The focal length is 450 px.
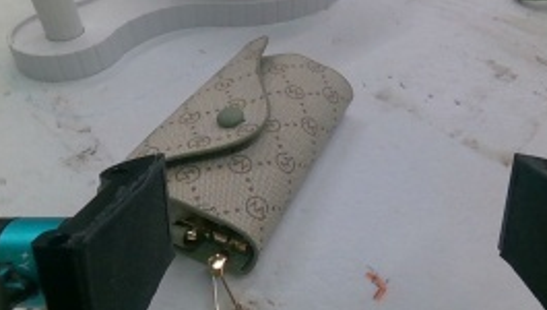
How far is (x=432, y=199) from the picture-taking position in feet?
0.604

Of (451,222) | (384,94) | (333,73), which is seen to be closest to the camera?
(451,222)

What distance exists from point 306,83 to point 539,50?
0.541 ft

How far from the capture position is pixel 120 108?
0.230 meters

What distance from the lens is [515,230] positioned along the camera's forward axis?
0.098 metres

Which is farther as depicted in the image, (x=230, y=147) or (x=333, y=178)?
(x=333, y=178)

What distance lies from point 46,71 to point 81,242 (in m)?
0.207

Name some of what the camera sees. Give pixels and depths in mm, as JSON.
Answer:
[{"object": "shiny gold-coloured metal clip", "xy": [228, 300], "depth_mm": 153}, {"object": "pouch", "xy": [259, 149], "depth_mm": 170}]

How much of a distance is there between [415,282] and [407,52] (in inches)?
6.09

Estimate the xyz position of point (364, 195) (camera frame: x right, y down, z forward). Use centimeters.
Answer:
(3.8, 1.7, 18.6)

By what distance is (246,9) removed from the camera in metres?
0.284

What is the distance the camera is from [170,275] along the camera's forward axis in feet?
0.528

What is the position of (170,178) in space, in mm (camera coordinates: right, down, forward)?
(-36, 8, 158)

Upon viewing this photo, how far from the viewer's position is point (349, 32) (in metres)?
0.283

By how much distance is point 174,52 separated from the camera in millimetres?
267

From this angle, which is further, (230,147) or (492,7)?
(492,7)

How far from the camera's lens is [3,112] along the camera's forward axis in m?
0.230

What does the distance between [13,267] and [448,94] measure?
21.7cm
